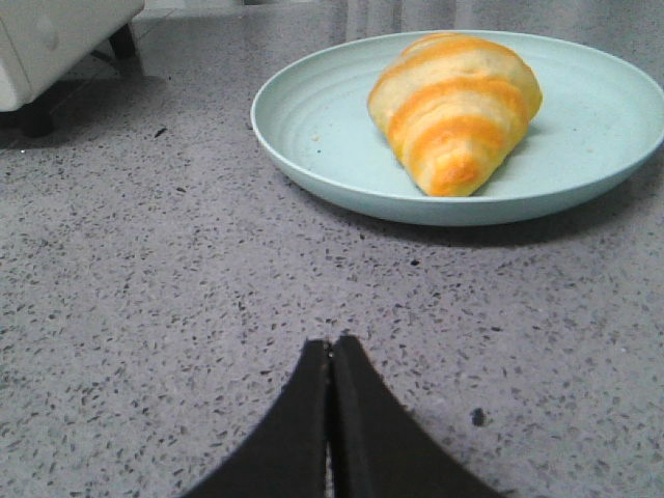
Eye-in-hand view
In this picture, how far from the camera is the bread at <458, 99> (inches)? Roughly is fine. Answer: 9
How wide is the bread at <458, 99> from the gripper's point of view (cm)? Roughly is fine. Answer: 7
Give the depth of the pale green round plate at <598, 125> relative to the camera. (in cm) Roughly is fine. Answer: 27
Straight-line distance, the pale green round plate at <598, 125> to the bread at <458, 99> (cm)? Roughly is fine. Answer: 9
